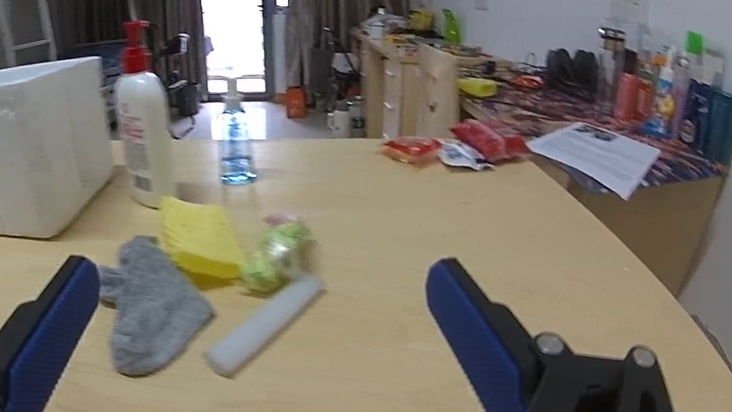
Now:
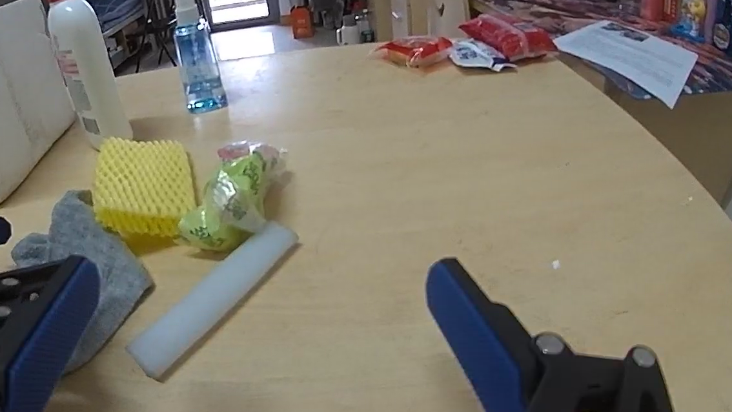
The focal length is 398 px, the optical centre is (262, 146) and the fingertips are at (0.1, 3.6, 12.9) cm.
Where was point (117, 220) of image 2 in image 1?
[186, 262]
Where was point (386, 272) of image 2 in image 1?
[393, 313]
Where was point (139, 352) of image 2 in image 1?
[214, 357]
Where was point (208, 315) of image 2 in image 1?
[265, 334]
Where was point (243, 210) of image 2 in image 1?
[291, 261]
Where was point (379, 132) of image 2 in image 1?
[383, 214]
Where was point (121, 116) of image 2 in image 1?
[171, 179]
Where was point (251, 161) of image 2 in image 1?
[299, 227]
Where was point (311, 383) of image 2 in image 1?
[343, 383]
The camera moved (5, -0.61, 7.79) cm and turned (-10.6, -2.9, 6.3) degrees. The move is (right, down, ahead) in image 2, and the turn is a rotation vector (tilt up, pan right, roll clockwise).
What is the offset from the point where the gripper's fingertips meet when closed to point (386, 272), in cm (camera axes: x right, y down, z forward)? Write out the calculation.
Match in image 1: (393, 313)
Lens distortion: too large to triangulate
Depth by eye ≈ 18.6 cm
Right of the camera ≈ 6.3 cm
Down from the camera ≈ 6.3 cm
From the fingertips = (right, down, depth) - fingertips = (6.3, 6.3, 18.6) - (0.1, 3.6, 12.9) = (6.2, 2.7, 5.7) cm
Between the fingers? no
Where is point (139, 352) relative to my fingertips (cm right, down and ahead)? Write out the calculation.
Match in image 1: (214, 357)
Lens distortion: too large to triangulate
Depth by eye ≈ 15.5 cm
Right of the camera ≈ -5.5 cm
Down from the camera ≈ 9.2 cm
From the fingertips = (right, down, depth) - fingertips = (-5.5, 9.2, 15.5) - (0.1, 3.6, 12.9) = (-5.6, 5.6, 2.6) cm
Between the fingers? no
